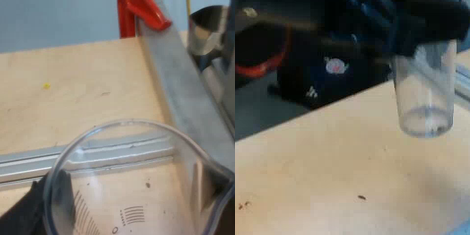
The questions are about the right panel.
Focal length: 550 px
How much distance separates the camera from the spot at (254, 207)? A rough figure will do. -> ~50 cm
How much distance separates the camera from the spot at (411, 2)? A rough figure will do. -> ~30 cm
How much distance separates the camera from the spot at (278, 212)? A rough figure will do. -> ~49 cm
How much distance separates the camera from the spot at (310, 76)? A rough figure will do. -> ~200 cm
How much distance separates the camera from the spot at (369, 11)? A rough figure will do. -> ~27 cm
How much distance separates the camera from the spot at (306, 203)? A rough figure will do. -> ~50 cm
